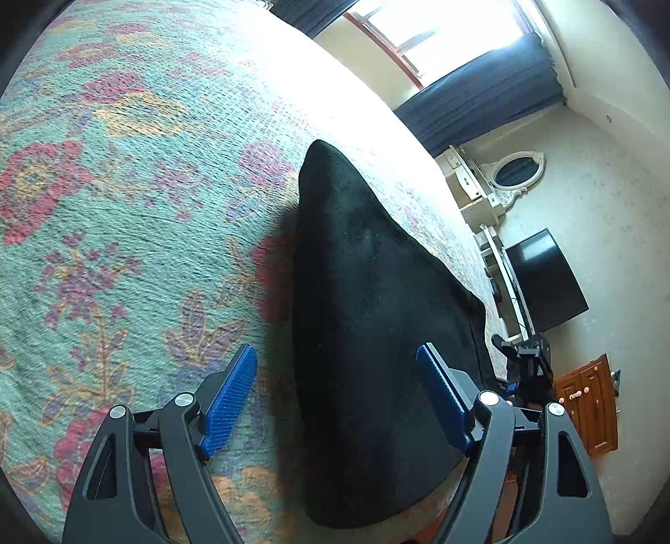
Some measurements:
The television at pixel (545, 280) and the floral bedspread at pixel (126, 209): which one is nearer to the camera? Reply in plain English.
The closer one is the floral bedspread.
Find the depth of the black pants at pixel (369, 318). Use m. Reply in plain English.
Looks like 0.150 meters.
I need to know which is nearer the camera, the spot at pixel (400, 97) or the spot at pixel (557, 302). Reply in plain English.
The spot at pixel (557, 302) is closer.
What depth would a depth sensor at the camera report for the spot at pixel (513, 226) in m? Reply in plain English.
2.172 meters or so.
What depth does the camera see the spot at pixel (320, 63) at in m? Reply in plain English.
0.644 meters.
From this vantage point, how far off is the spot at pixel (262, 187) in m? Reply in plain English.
Depth: 0.193 meters.
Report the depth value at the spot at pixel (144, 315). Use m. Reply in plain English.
The depth is 0.092 meters.
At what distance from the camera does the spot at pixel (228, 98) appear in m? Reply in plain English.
Maybe 0.209 meters.
